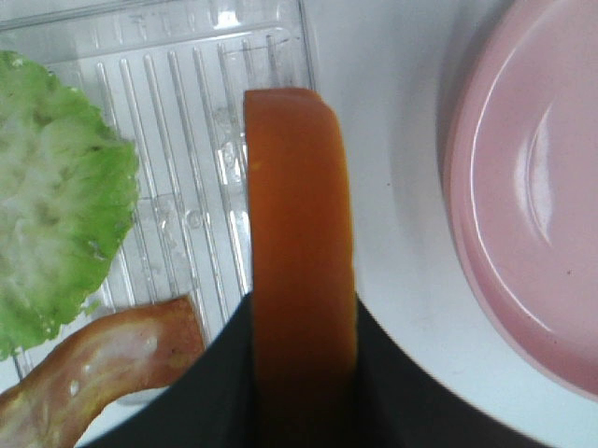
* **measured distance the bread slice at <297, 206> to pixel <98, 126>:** 15 centimeters
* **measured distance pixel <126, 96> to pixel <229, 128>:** 5 centimeters
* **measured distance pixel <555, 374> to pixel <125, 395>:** 20 centimeters
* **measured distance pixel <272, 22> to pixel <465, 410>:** 18 centimeters
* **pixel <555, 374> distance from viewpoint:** 20 centimeters
